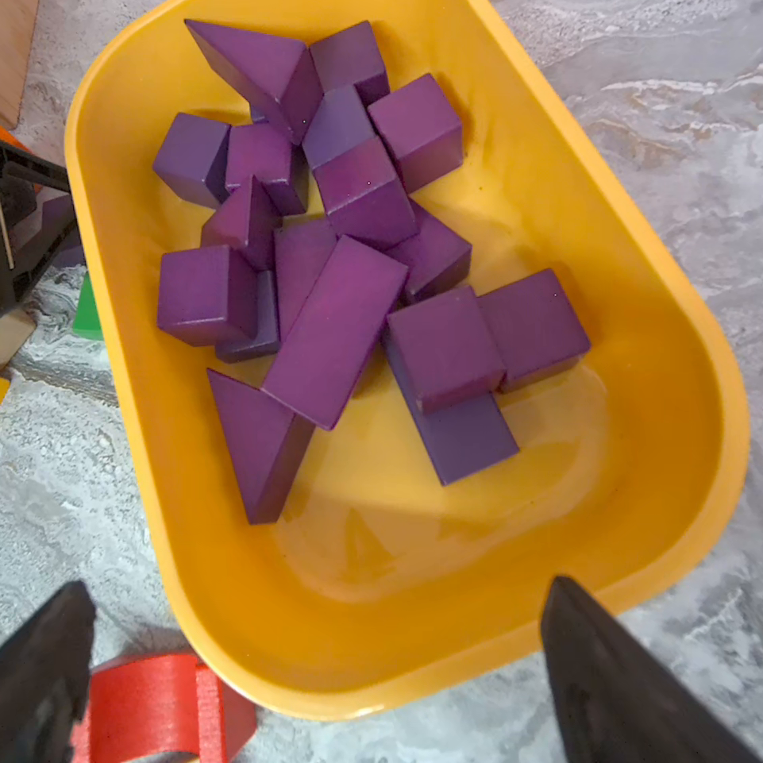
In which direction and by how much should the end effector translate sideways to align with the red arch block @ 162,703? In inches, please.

The left/right displacement of the red arch block @ 162,703 relative to the tool tip is 2.1 inches to the left.

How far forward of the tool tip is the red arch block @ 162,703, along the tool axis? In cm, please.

The fingertips would draw even with the red arch block @ 162,703 after a forward move of 5.1 centimeters.

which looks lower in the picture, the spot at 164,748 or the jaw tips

In the picture, the spot at 164,748 appears lower than the jaw tips.

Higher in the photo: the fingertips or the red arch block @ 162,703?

The fingertips are higher in the photo.

